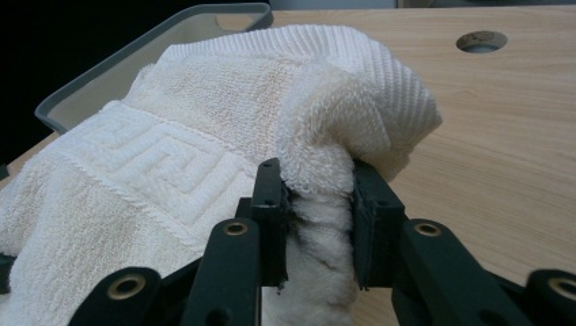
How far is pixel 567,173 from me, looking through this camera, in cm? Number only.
20.5
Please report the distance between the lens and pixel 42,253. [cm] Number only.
11.0
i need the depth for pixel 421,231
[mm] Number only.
69
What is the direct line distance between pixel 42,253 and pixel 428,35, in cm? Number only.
42.4
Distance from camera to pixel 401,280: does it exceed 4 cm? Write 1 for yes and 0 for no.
1
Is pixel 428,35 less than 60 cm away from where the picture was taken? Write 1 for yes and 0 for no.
1
